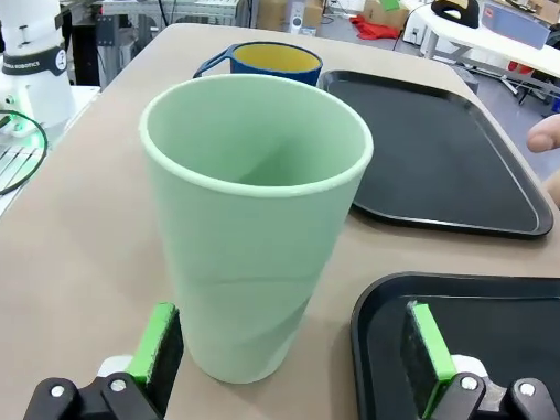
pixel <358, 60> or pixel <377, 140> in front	pixel <377, 140>
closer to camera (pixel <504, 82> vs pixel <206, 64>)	pixel <206, 64>
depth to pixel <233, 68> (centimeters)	30.9
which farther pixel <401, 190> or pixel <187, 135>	pixel <401, 190>
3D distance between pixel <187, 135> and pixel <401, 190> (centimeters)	27.0
